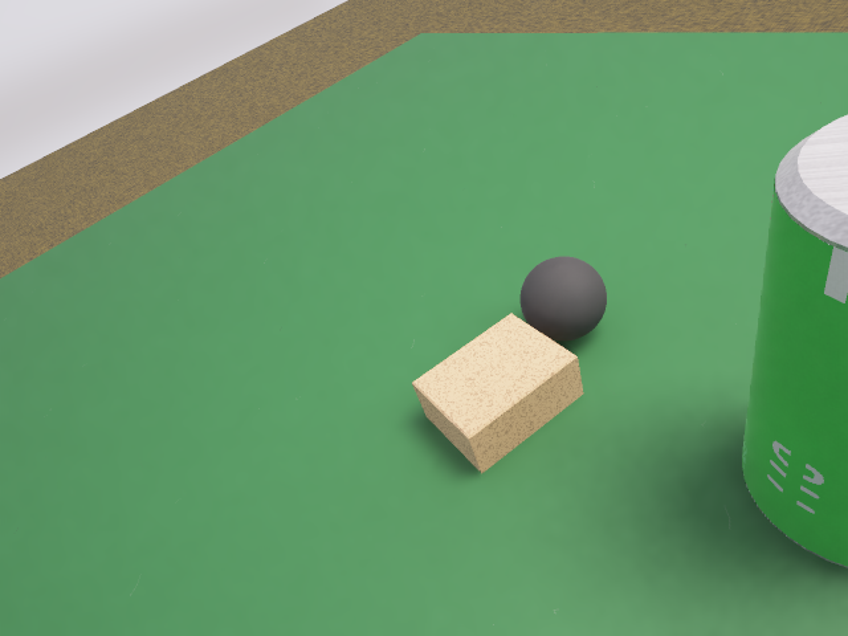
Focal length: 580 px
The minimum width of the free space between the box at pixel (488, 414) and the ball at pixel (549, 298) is 0.5 cm.
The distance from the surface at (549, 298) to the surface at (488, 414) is 6.2 cm.
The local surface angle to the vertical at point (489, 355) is 90 deg.
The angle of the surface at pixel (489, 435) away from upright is 0 deg.
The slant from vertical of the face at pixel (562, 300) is 39 deg.
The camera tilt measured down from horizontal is 39 deg.
